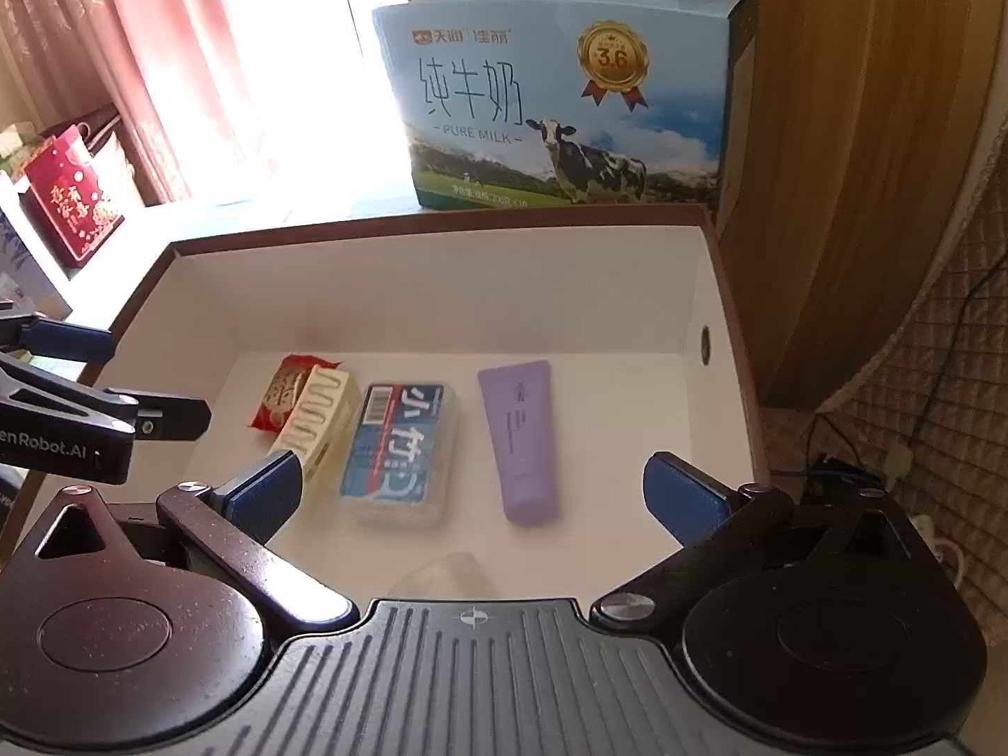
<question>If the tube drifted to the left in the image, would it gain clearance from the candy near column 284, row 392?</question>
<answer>No</answer>
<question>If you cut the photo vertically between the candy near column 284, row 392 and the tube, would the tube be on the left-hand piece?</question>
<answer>No</answer>
